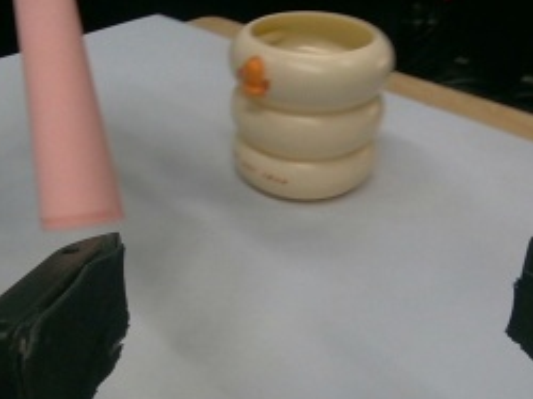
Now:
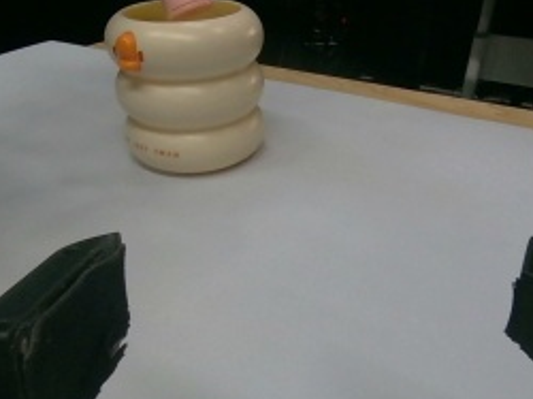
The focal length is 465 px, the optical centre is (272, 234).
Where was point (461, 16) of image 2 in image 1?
out of view
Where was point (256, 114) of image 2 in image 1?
[369, 146]
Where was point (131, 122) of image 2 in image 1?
[242, 141]
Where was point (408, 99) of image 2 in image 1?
[524, 125]
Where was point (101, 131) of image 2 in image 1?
[205, 133]
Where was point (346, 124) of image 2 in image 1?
[458, 156]
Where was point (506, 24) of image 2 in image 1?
out of view
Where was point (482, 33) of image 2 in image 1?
out of view
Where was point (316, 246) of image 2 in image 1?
[421, 308]
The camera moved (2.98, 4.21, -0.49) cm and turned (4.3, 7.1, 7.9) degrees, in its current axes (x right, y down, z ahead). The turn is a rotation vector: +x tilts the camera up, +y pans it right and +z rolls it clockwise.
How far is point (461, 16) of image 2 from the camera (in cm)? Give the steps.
Same point in image 1: out of view, so can't triangulate
Estimated depth ≈ 151.5 cm
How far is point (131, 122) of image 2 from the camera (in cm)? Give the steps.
Same point in image 1: (242, 141)
Lens distortion: small
Corrected for the turn = (242, 141) rotated by (-4.3, -7.1, -7.9) degrees = (174, 184)
Disparity in y = 184 − 122 = 62 px
Pixels from centre = 184 − 234 = -50 px
Depth = (focal length × move down − pixels from centre × move ahead) / disparity = (465 × 4.21 − (-50) × (-0.49)) / 62 = (1957.65 − 24.5) / 62 = 1933.15 / 62 = 31.2 cm
